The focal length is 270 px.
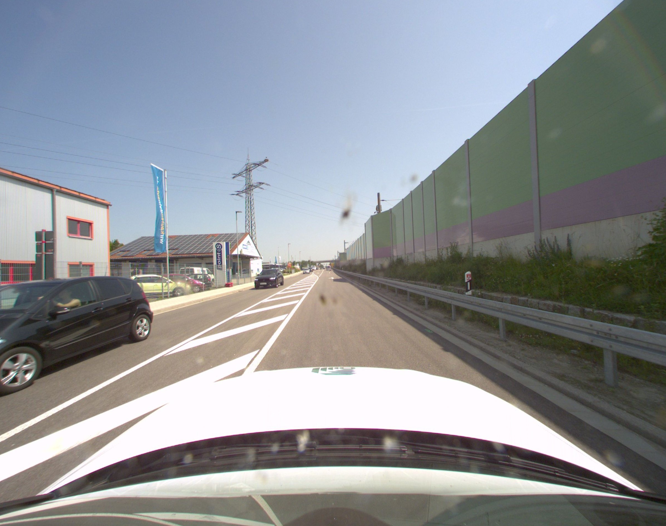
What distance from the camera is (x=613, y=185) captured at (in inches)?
242

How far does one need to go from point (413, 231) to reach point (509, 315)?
1567cm

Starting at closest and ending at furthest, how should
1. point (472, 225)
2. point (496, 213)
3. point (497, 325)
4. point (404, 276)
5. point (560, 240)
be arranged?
point (497, 325) → point (560, 240) → point (496, 213) → point (472, 225) → point (404, 276)

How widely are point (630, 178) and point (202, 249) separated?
154ft

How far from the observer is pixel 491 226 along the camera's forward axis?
34.8 feet

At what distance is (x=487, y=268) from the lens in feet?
31.8

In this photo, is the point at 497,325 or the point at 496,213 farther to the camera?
the point at 496,213

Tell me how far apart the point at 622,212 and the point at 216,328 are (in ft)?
32.7

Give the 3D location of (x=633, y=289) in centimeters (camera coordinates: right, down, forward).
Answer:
(530, 47, 480)

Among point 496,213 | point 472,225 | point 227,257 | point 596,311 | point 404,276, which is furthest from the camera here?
point 227,257

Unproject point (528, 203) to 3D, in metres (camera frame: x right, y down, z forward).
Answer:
(6.22, -1.86, 8.62)

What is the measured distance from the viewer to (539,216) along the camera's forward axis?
8201 millimetres

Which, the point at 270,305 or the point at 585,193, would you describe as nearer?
the point at 585,193

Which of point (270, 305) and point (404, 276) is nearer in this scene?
point (270, 305)

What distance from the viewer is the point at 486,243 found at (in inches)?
432

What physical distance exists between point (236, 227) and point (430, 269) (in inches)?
812

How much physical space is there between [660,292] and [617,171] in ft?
10.4

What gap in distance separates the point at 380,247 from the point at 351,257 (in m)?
38.9

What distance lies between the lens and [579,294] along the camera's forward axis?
572cm

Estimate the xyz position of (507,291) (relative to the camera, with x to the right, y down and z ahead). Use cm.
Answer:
(508, 81, 790)

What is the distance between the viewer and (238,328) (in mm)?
7002

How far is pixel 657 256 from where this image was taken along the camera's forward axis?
4.84 m

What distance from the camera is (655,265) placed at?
4.79 metres
